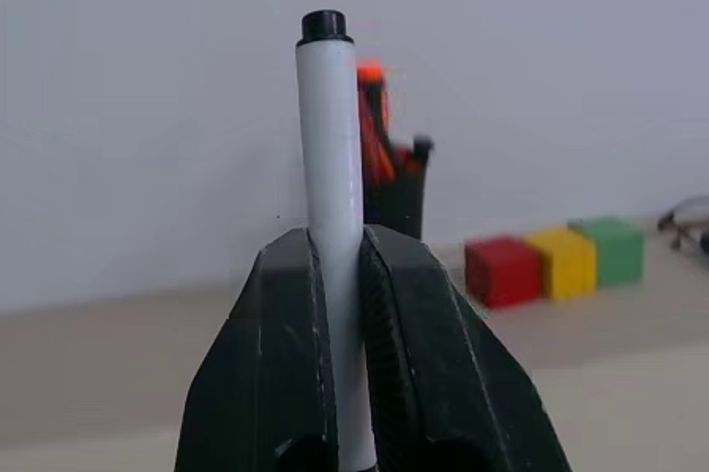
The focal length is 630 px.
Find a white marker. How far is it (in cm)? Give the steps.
Pixel: (327, 54)
Opposite edges: (322, 11), (350, 471)
Size in pixels = sqrt((350 - 322)^2 + (471 - 11)^2) = 461 px
True size ≈ 7.1 cm
Depth = focal length * true size / size in pixels = 630 * 7.1 / 461 = 9.7 cm
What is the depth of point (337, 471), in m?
0.06
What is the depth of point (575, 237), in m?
0.47
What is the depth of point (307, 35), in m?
0.10
